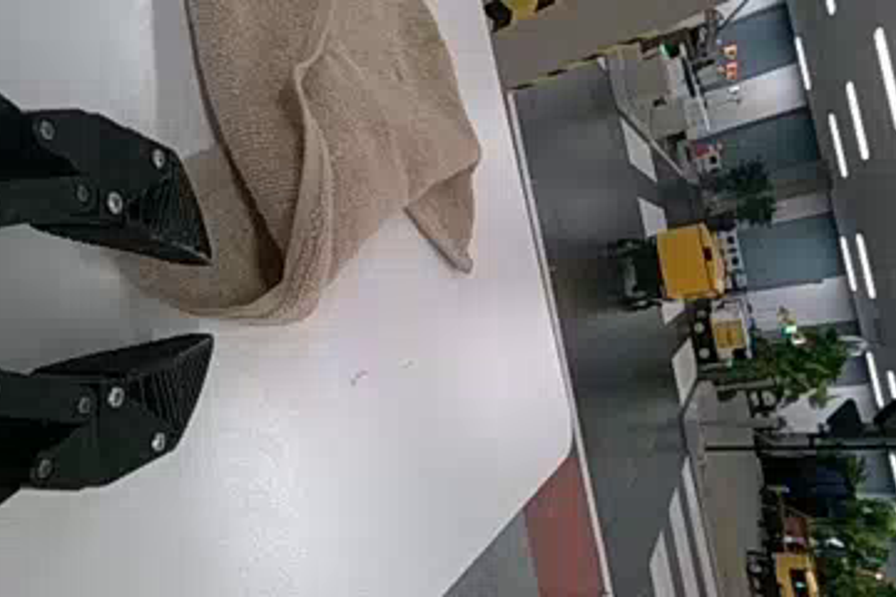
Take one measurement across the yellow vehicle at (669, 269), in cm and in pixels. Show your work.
Physical size ≈ 54.2 cm
Edges: (662, 234), (676, 299)
Size in pixels = √((676 - 662)² + (299 - 234)²) = 66 px
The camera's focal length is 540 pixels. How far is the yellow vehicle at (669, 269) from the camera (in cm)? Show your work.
Distance from the camera = focal length · physical size / size in pixels = 540 · 54.2 / 66 = 443.5 cm
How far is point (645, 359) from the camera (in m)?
4.962
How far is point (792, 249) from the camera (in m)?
12.609
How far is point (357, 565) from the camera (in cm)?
27.1
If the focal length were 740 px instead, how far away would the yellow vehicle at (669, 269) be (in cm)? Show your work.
Distance from the camera = focal length · physical size / size in pixels = 740 · 54.2 / 66 = 607.7 cm
